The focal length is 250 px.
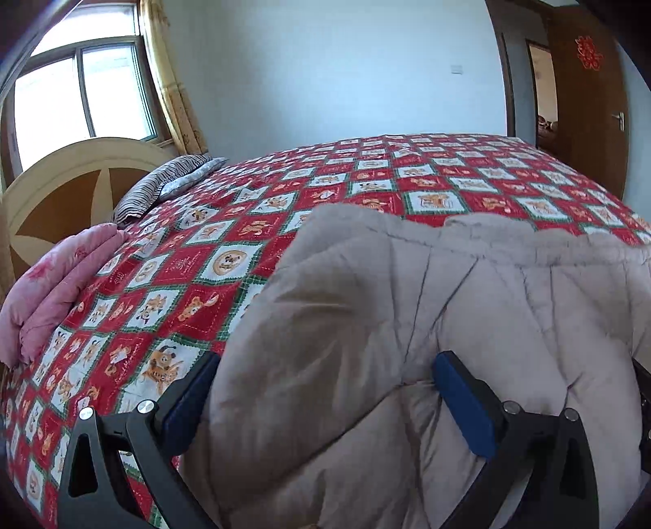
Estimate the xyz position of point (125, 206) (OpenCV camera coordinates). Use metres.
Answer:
(-0.860, -0.316, 0.772)

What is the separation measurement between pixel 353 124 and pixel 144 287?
1923 millimetres

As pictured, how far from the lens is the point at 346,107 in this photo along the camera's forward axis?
1.619 metres

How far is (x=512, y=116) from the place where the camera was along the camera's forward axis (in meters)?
1.328

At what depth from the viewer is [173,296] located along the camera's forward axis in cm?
29.9

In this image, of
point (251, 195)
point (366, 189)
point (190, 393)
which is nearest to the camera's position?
point (190, 393)

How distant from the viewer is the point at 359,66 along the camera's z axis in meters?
1.380

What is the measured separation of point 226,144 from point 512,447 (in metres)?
2.462

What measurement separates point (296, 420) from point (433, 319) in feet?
0.262

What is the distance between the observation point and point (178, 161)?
3.334 ft

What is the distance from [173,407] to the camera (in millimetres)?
60

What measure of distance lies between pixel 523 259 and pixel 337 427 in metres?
0.158

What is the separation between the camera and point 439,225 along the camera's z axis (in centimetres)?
28.4

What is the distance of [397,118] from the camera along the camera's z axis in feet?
5.302

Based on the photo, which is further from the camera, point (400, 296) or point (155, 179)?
point (155, 179)

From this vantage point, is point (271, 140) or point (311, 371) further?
point (271, 140)

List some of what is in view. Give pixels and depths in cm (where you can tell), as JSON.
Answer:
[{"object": "headboard", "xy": [61, 179]}, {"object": "striped pillow", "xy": [162, 183], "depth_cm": 91.4}, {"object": "pink folded quilt", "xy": [53, 285]}, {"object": "window", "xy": [81, 89]}, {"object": "large beige quilted garment", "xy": [407, 309], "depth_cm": 12.1}]

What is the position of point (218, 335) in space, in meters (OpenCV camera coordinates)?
(-0.111, 0.055, 0.232)
